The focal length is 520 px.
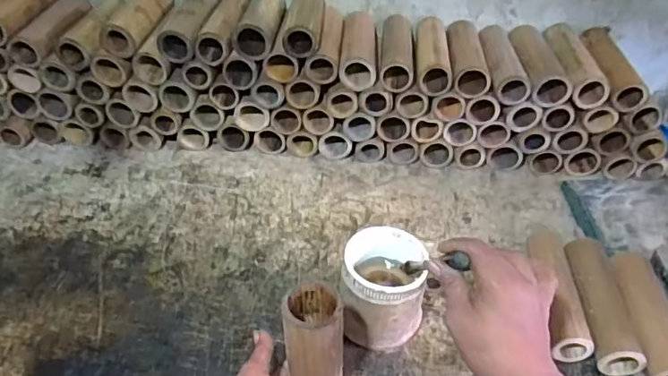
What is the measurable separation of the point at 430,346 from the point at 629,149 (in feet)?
1.63

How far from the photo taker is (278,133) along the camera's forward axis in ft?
2.95

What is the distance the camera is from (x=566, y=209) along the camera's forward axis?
2.759 ft

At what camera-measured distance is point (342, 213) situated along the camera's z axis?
32.25 inches

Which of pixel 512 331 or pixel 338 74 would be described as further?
pixel 338 74

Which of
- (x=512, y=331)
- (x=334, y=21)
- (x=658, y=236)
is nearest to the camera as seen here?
(x=512, y=331)

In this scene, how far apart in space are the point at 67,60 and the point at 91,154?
16.9 centimetres

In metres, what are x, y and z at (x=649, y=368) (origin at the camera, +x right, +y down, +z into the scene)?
(0.358, 0.204, 0.595)

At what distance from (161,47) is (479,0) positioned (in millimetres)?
530

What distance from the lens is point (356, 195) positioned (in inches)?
33.42

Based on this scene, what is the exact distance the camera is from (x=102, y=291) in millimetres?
709

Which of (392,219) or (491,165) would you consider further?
(491,165)

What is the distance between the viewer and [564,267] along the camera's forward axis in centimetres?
68.4

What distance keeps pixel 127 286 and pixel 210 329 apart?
0.457 ft

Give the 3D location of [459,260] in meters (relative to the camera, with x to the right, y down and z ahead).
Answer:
(0.109, 0.063, 0.456)

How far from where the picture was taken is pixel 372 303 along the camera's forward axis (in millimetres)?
595

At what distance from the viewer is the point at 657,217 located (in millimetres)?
817

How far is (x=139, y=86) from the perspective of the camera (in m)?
0.84

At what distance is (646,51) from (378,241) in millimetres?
657

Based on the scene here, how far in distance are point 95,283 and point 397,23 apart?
2.033 feet

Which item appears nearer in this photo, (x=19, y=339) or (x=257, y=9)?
(x=19, y=339)

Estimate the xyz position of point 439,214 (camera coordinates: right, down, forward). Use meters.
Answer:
(0.165, 0.041, 0.821)

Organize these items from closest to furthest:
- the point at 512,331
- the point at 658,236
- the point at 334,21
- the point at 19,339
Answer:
the point at 512,331 < the point at 19,339 < the point at 658,236 < the point at 334,21
